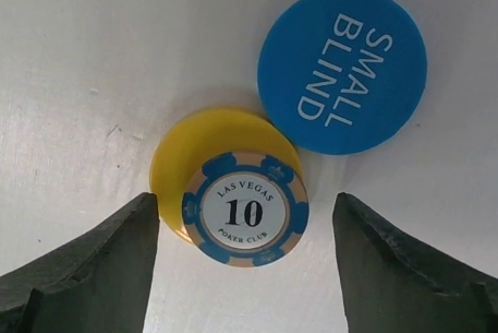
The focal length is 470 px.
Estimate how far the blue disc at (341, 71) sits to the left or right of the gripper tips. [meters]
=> right 0.028 meters
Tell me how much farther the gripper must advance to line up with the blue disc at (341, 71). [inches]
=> 0.9 inches
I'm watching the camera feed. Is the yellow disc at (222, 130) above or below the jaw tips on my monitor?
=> above
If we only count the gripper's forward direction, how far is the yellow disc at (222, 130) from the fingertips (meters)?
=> 0.013 meters
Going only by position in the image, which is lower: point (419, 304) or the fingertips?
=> point (419, 304)
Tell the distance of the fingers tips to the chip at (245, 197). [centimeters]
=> 1.0 centimeters
